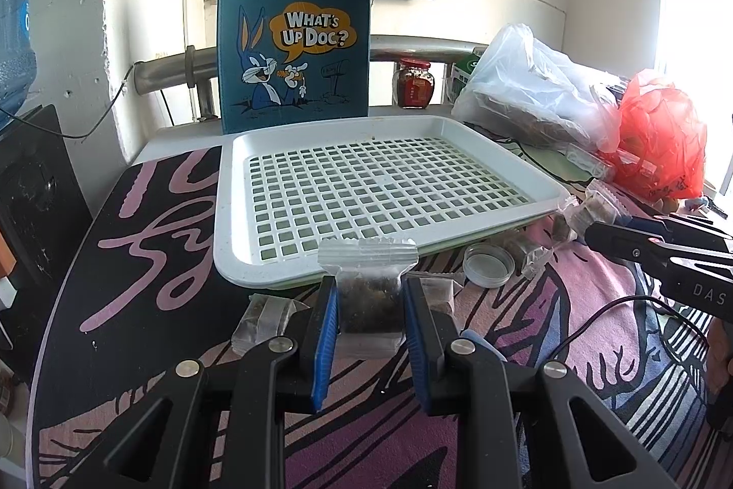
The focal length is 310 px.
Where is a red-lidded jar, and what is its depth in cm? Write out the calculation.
Position in the image: (412, 88)
Endpoints: (393, 82), (434, 85)
Apparent size = √((434 − 393)² + (85 − 82)²) = 41 px
Real size ≈ 8.3 cm
Distance = focal length × real size / apparent size = 310 × 8.3 / 41 = 62.8 cm
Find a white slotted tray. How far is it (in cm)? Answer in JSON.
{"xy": [432, 182], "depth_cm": 31.8}
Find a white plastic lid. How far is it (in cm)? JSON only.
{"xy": [488, 267], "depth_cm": 22.5}
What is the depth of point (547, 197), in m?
0.283
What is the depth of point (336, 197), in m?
0.286
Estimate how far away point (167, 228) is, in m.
0.245
